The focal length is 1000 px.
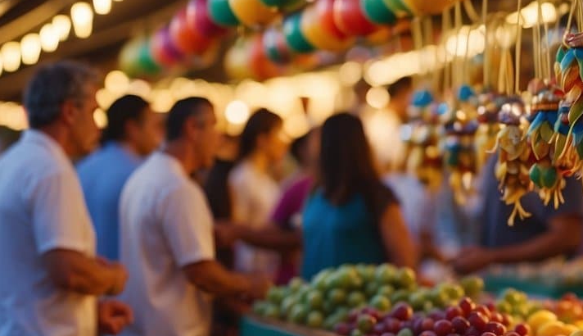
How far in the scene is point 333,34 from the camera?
5.06 metres

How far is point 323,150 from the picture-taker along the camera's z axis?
4973 millimetres

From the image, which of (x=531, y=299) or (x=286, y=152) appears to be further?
(x=286, y=152)

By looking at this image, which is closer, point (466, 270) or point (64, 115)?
point (64, 115)

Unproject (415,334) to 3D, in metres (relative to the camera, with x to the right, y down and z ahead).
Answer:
(0.43, 0.58, 3.52)

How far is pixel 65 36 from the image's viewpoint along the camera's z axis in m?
7.90

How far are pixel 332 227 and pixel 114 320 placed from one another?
56.2 inches

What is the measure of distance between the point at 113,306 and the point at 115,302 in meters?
0.02

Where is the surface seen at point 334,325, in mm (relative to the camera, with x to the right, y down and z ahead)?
(170, 629, 3990)

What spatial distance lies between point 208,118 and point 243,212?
2.13m

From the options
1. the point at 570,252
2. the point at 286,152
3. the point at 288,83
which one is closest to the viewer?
the point at 570,252

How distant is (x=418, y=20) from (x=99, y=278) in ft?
7.60

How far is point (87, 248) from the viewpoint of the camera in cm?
360

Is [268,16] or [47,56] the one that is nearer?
[268,16]

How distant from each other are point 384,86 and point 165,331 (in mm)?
7139

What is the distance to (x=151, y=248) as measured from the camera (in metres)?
4.22

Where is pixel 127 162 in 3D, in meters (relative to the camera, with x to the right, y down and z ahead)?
(-0.85, -0.03, 5.10)

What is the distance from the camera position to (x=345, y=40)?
17.0 ft

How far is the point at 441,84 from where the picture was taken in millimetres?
7829

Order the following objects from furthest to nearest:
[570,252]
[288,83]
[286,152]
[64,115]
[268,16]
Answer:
[288,83]
[286,152]
[570,252]
[268,16]
[64,115]

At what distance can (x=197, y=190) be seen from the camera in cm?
427

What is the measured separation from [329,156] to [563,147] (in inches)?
73.0

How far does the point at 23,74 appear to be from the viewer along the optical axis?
423 inches
